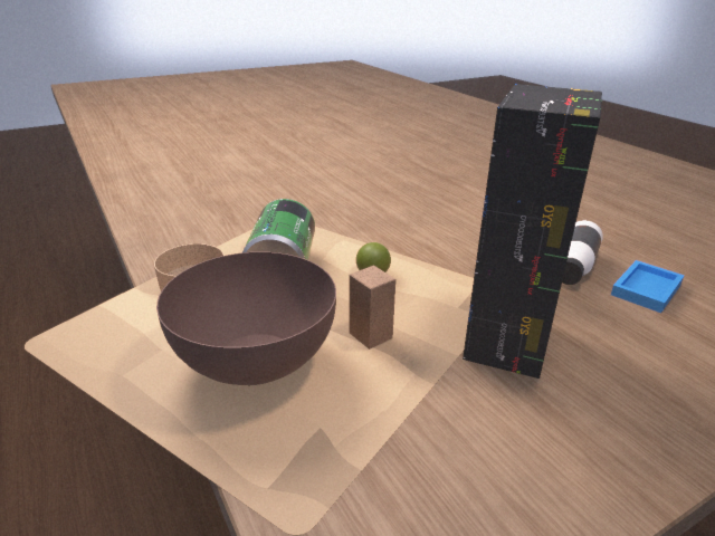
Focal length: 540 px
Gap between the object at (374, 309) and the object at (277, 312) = 2.2cm
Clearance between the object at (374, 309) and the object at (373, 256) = 8.0cm
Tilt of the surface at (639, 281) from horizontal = 0°
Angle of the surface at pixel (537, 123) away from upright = 0°
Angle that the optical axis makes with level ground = 30°
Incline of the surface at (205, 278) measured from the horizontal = 81°
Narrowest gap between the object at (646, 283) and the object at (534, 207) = 11.2cm
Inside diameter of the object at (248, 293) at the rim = 15.5cm
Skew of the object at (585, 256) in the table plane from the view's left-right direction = 61°
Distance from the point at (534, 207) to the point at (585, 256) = 24.9cm
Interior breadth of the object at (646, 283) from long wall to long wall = 4.4cm
